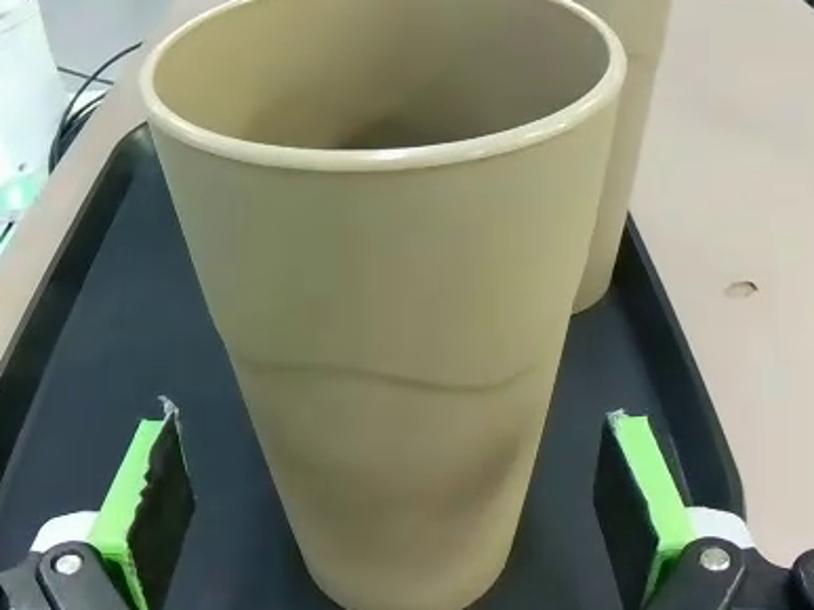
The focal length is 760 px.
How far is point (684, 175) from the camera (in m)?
0.383
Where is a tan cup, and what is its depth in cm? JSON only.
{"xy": [396, 375], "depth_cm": 12.6}
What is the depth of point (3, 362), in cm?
27.5
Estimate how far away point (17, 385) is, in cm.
27.3
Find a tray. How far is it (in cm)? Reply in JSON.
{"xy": [114, 335], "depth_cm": 30.7}
